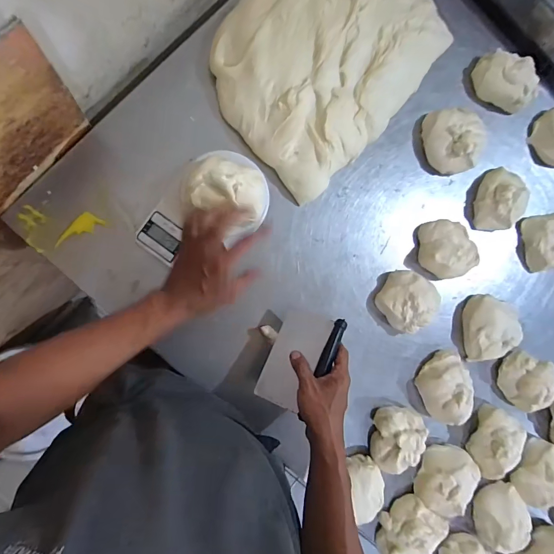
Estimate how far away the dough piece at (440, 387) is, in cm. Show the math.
Edges: (444, 349), (444, 424)
Actual size ≈ 13.1 cm
Size in the image = 424 − 349 = 75 px
Focal length ≈ 360 px
Depth = focal length × actual size ÷ size in the image = 360 × 13.1 ÷ 75 = 62.9 cm
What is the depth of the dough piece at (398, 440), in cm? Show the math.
Edges: (398, 406), (398, 474)
Actual size ≈ 11.6 cm
Size in the image = 474 − 406 = 68 px
Depth = focal length × actual size ÷ size in the image = 360 × 11.6 ÷ 68 = 61.4 cm
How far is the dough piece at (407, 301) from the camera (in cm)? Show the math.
Edges: (382, 285), (432, 318)
Actual size ≈ 10.5 cm
Size in the image = √((432 − 382)² + (318 − 285)²) = 60 px
Depth = focal length × actual size ÷ size in the image = 360 × 10.5 ÷ 60 = 63.0 cm
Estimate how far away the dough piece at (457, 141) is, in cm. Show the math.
Edges: (452, 108), (452, 175)
Actual size ≈ 12.1 cm
Size in the image = 175 − 108 = 67 px
Depth = focal length × actual size ÷ size in the image = 360 × 12.1 ÷ 67 = 65.0 cm
